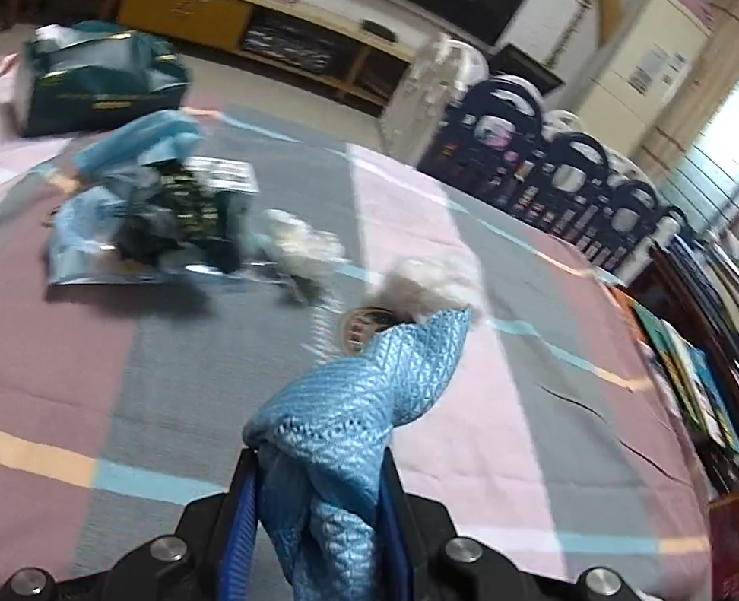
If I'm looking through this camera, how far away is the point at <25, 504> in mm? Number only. 139
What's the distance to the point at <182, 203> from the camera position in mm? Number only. 235
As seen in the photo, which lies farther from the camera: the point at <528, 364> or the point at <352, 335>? point at <528, 364>
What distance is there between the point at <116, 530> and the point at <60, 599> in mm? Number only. 121
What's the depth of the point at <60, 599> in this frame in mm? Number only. 53
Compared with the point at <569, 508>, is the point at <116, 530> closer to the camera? yes
